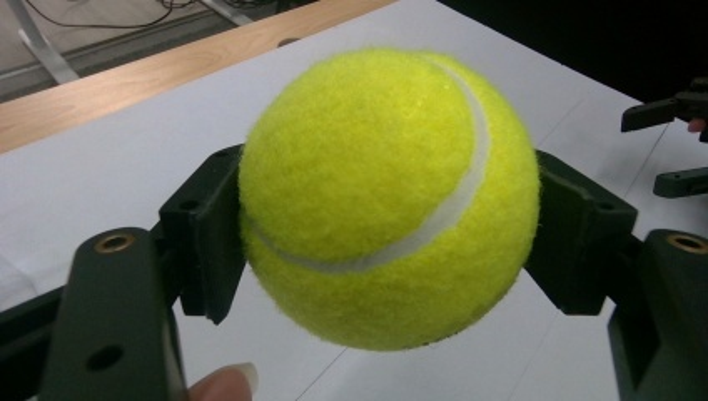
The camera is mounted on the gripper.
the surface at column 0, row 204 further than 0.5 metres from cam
No.
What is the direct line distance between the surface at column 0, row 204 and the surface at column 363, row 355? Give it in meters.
Roughly 0.282 metres.
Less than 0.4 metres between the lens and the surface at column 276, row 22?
No.
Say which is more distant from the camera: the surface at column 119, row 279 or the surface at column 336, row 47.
The surface at column 336, row 47.
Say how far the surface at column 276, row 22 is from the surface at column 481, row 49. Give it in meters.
Roughly 0.293 metres.
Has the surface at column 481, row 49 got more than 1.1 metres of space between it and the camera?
No.
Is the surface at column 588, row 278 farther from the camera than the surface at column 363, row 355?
No.
